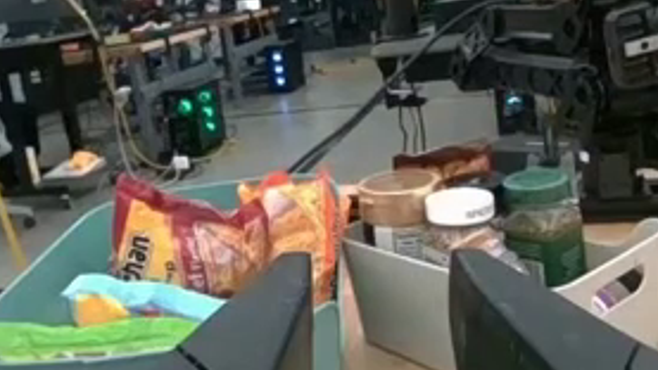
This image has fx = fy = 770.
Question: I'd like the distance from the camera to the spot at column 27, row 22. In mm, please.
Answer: 4200

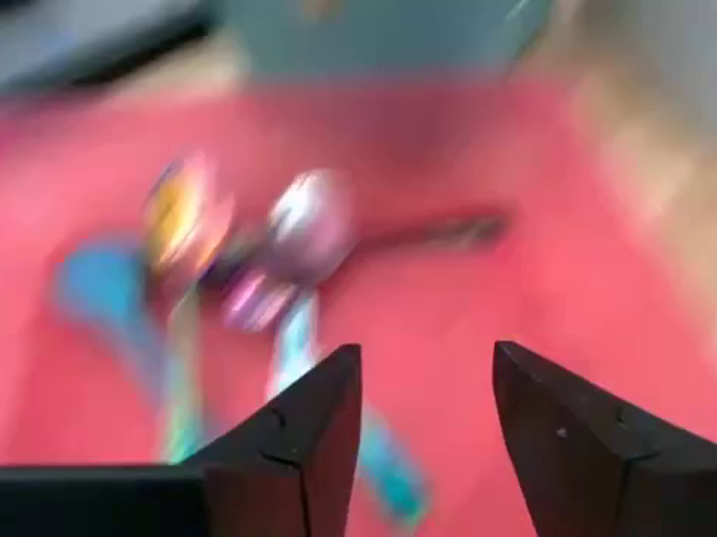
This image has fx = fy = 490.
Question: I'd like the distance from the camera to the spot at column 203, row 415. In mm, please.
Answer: 200

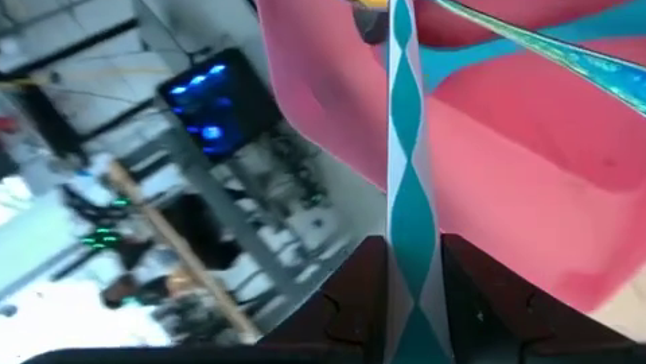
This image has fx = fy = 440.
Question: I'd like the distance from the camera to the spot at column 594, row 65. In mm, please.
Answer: 147

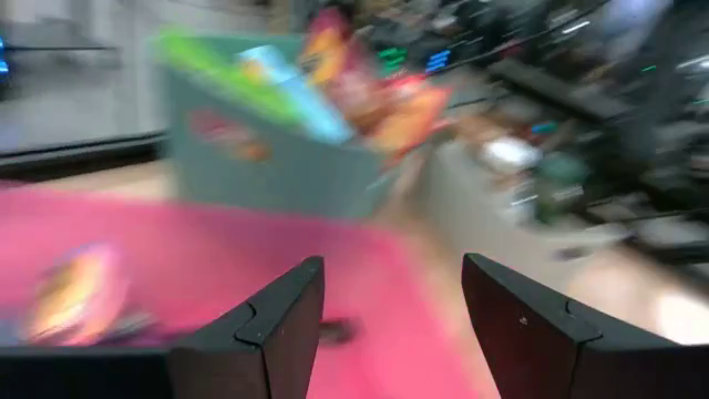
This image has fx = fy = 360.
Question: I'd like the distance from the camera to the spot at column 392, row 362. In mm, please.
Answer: 224

